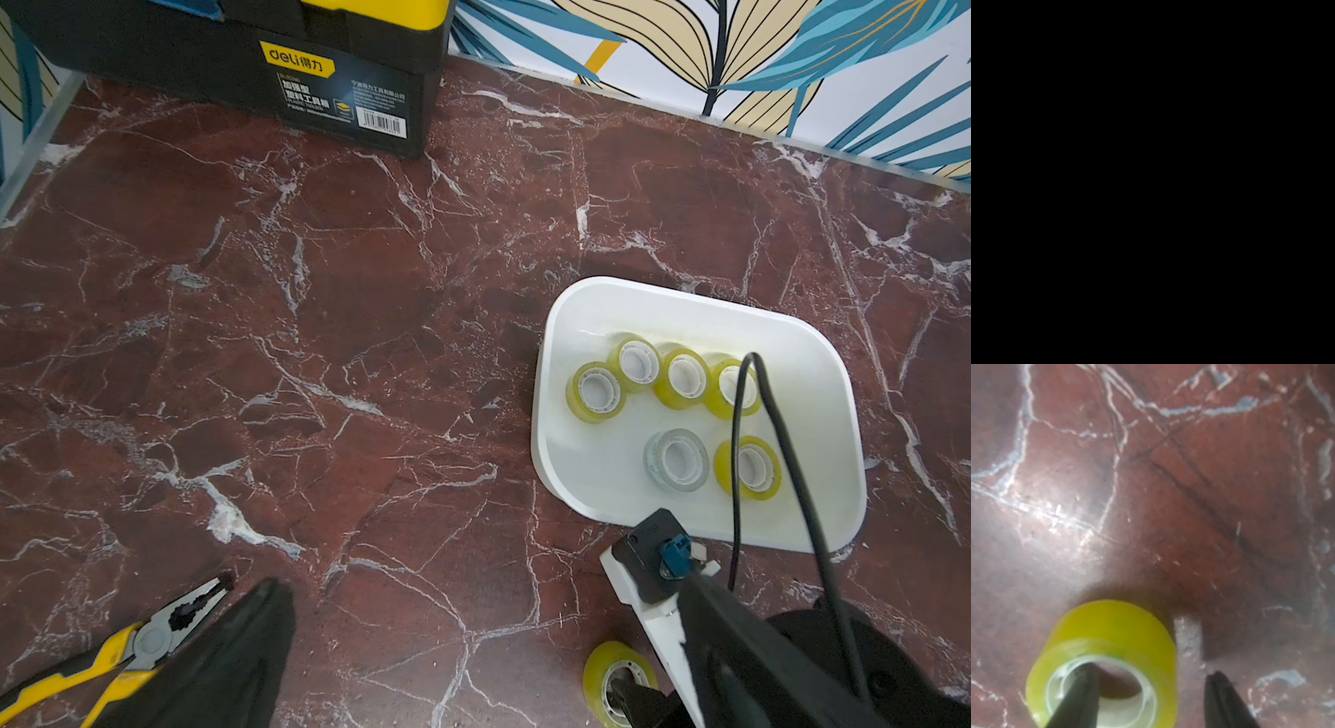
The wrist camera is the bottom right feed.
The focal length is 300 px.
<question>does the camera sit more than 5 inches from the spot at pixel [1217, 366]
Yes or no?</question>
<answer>No.</answer>
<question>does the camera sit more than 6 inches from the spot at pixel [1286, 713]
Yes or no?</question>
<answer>No.</answer>
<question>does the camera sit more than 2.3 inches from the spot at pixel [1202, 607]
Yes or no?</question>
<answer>Yes.</answer>
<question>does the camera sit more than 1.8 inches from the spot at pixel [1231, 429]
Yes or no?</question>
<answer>Yes.</answer>
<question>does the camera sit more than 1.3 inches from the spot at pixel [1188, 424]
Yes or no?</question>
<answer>Yes.</answer>
